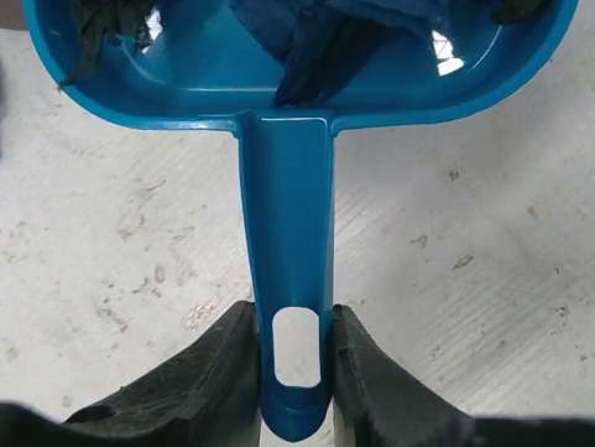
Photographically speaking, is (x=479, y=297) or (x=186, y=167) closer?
(x=479, y=297)

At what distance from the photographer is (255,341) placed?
0.12 metres

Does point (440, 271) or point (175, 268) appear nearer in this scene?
point (440, 271)

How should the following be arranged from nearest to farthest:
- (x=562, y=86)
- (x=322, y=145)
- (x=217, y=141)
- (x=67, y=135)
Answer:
(x=322, y=145) < (x=562, y=86) < (x=217, y=141) < (x=67, y=135)

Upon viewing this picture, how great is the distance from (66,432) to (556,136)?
0.896 feet

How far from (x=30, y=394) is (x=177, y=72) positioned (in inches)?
10.78

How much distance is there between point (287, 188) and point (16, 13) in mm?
253

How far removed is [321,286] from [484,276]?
0.17 meters

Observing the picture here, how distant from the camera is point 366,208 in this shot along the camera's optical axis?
282 mm

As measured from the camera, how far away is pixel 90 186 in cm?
31.7

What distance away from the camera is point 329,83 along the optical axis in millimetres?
129

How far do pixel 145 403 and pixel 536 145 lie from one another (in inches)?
9.54

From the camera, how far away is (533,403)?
26.3 cm

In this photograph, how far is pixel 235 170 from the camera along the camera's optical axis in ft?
0.98

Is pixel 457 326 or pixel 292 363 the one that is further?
pixel 457 326

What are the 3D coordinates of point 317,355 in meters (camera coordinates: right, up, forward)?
(0.005, -0.032, 0.128)

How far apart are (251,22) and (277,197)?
40 millimetres

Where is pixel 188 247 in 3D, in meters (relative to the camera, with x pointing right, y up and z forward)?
(-0.061, -0.014, 0.304)

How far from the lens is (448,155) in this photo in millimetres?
274

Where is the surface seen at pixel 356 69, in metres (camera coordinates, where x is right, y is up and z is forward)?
(0.014, 0.036, 0.128)

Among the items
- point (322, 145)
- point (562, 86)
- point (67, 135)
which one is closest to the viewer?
point (322, 145)

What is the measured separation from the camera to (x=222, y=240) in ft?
0.98

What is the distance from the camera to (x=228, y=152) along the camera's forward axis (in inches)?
11.77
